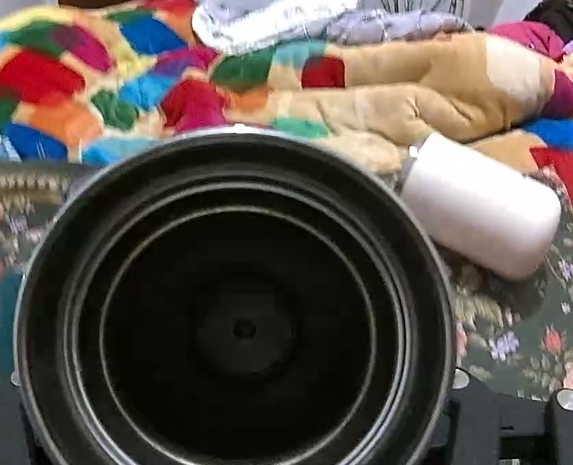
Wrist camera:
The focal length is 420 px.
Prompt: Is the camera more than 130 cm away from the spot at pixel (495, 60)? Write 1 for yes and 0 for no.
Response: 0

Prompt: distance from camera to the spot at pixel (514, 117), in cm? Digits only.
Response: 65.5

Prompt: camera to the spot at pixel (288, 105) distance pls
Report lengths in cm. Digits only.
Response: 68.6

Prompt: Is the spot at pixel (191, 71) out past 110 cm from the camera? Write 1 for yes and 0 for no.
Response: 0

